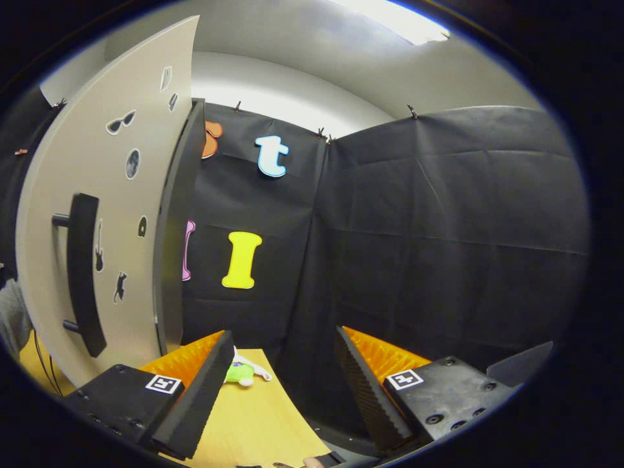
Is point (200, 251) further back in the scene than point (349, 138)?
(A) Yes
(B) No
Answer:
B
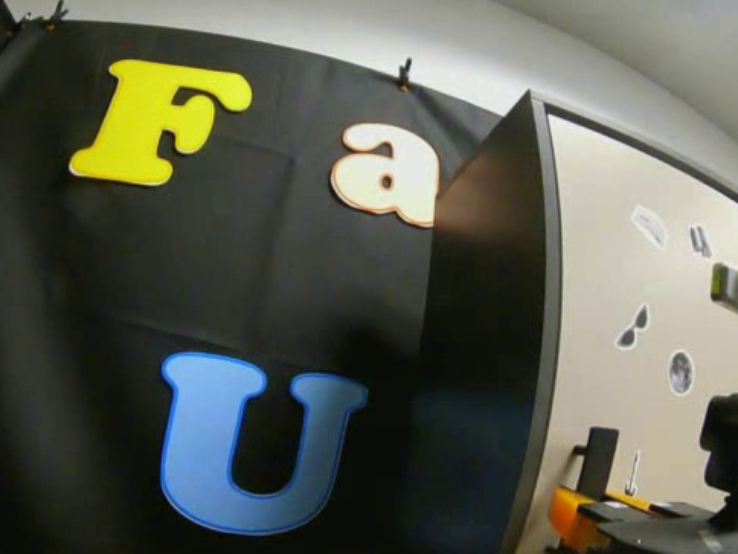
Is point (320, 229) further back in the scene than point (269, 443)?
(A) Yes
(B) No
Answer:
A
